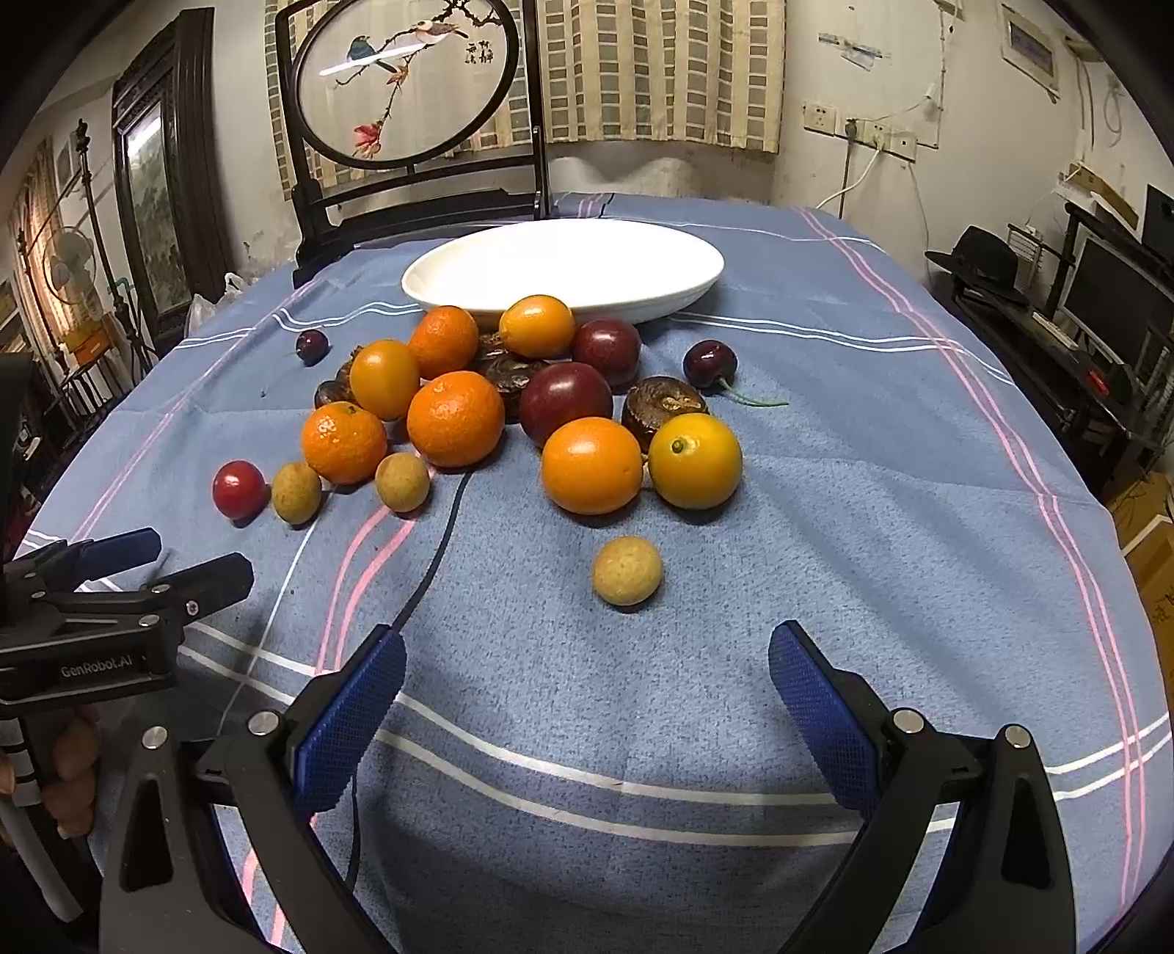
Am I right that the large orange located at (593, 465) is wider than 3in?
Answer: no
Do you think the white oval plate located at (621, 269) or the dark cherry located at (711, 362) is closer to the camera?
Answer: dark cherry
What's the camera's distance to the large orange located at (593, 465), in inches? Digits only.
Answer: 6.3
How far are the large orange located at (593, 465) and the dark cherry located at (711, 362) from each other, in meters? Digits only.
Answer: 0.106
